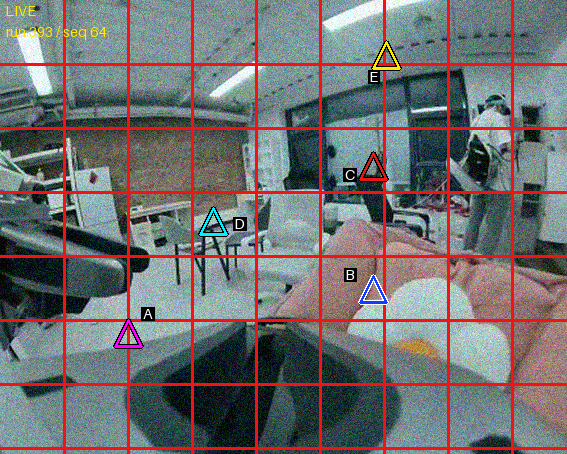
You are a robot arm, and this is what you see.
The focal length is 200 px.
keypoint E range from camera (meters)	2.4
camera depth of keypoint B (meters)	0.5
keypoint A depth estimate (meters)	1.2
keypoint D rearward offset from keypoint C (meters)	1.0
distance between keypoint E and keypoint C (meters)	1.9
